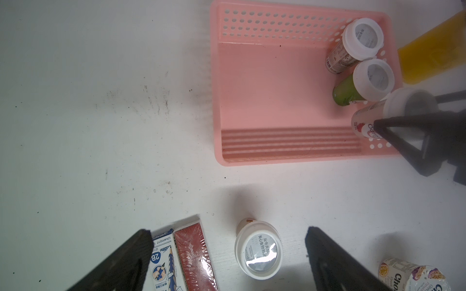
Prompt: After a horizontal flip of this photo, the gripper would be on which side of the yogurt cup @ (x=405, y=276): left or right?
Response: right

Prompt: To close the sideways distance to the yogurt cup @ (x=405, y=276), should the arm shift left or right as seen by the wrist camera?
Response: right

